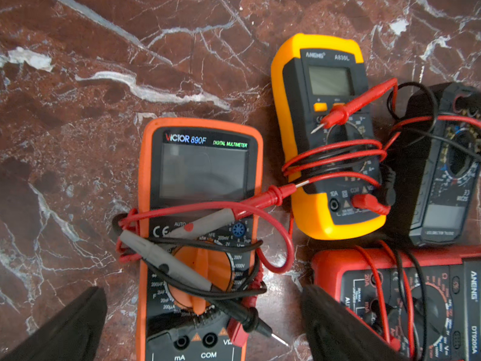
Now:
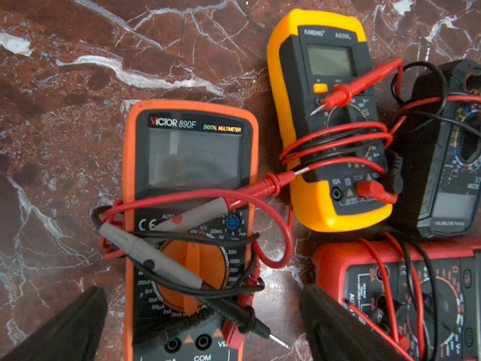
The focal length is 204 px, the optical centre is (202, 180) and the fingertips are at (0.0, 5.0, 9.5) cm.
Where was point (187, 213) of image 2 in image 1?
[198, 222]
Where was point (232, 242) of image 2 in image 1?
[237, 248]
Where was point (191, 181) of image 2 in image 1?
[201, 192]
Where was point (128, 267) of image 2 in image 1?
[143, 270]
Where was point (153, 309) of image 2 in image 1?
[164, 309]
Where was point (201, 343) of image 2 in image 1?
[207, 341]
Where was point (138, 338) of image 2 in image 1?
[151, 335]
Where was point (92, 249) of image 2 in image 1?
[106, 252]
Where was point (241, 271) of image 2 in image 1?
[245, 275]
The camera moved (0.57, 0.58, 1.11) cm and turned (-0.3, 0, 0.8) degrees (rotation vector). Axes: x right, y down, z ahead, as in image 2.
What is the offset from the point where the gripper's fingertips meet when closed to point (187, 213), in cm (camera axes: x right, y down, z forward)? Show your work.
Same point in image 1: (198, 222)
Lens distortion: small, but non-square pixels can throw off triangulation
Depth ≈ 11.1 cm
Right of the camera = (x − centre x) × depth ÷ focal length = (187 − 202) × 11.1 ÷ 204 = -0.8 cm
Down from the camera = (y − centre y) × depth ÷ focal length = (213 − 180) × 11.1 ÷ 204 = 1.8 cm
From the fingertips = (right, down, depth) − fingertips = (-0.8, 1.8, 11.1) − (0.0, 5.0, 9.5) = (-0.8, -3.2, 1.6) cm
Would closing now pinch that exact spot? no
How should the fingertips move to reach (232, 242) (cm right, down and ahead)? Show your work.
Same point in image 1: (237, 248)
Lens distortion: small
Without the rotation = (237, 248) rotated by (0.3, 0, -0.8) degrees = (238, 246)
Disparity in x = 238 − 232 = 6 px, too small to triangulate
Depth ≈ 11.8 cm
Right of the camera ≈ 1.7 cm
Down from the camera ≈ 3.3 cm
From the fingertips = (right, down, depth) − fingertips = (1.7, 3.3, 11.8) − (0.0, 5.0, 9.5) = (1.7, -1.7, 2.3) cm
Would closing now pinch that exact spot? no
